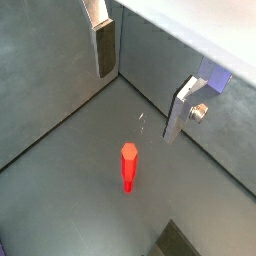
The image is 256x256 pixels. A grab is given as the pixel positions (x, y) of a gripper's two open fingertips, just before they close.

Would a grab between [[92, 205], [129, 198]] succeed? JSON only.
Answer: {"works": false, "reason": "misses"}

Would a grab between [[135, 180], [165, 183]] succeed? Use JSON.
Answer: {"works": false, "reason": "finger_hits_object"}

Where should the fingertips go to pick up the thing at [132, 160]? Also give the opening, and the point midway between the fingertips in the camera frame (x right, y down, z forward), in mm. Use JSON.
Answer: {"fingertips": [[114, 165], [143, 167]], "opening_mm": 44, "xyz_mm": [6, 42, 238]}

